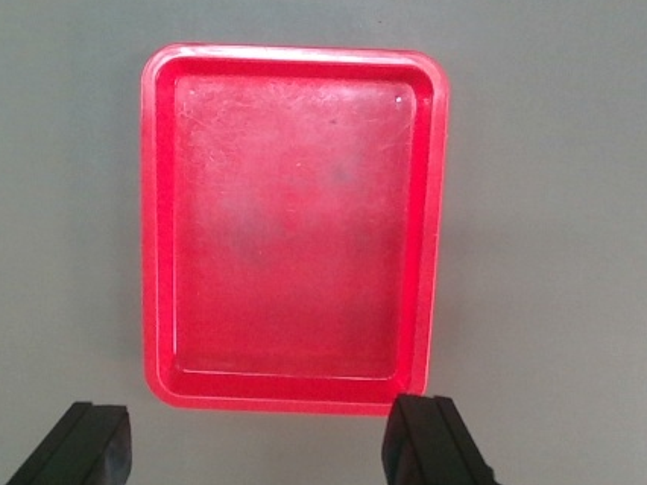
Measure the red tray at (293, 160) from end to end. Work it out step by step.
True size ≈ 33.0 cm
Edge pixels: (285, 410), (296, 48)
Size in the image = √((296 - 285)² + (410 - 48)²) = 362 px
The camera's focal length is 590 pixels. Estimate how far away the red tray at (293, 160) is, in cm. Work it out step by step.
Distance from the camera = focal length · true size / size in the image = 590 · 33.0 / 362 = 53.8 cm
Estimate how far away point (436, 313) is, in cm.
56.2
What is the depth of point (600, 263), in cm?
55.0
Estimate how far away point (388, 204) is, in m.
0.543
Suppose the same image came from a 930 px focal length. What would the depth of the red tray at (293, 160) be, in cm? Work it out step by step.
Distance from the camera = focal length · true size / size in the image = 930 · 33.0 / 362 = 84.8 cm
